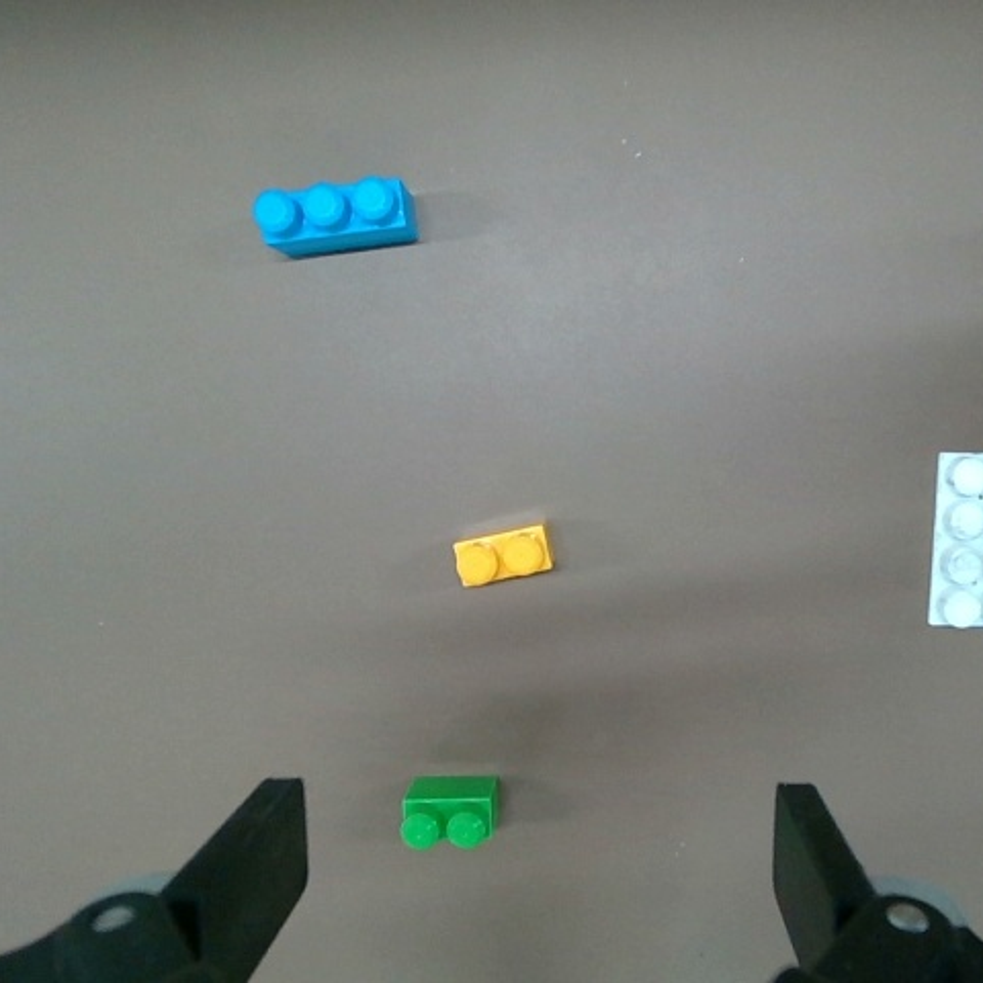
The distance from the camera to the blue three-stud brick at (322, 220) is fifty-one centimetres.
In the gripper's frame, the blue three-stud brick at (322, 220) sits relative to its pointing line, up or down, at twenty-one centimetres up.
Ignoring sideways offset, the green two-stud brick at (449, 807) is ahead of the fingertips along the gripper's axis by thirty-eight centimetres.
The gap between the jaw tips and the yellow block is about thirty-eight centimetres.
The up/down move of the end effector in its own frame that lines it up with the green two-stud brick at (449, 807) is nineteen centimetres down.
